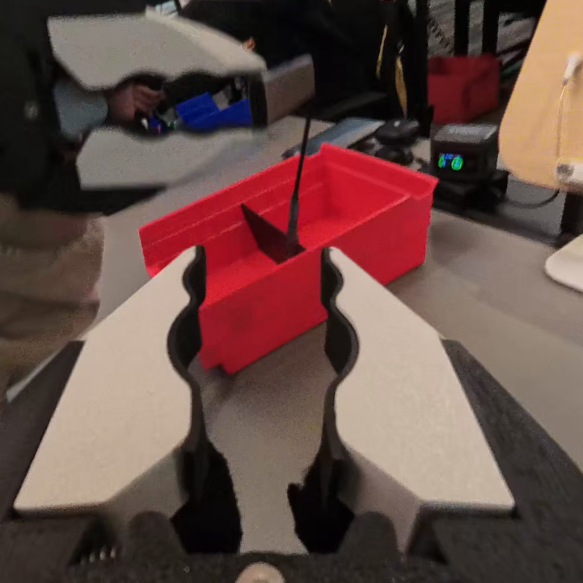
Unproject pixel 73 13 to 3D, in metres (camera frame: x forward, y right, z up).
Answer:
(0.172, -0.091, 0.114)

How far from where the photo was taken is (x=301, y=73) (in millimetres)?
215

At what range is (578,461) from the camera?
12.31 inches

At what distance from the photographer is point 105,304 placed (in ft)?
1.958

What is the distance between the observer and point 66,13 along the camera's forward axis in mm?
171

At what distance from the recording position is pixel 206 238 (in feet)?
1.852

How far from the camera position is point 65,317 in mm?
326

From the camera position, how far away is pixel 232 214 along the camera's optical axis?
56.9cm

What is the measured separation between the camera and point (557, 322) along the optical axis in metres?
0.411

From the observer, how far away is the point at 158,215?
0.810 metres
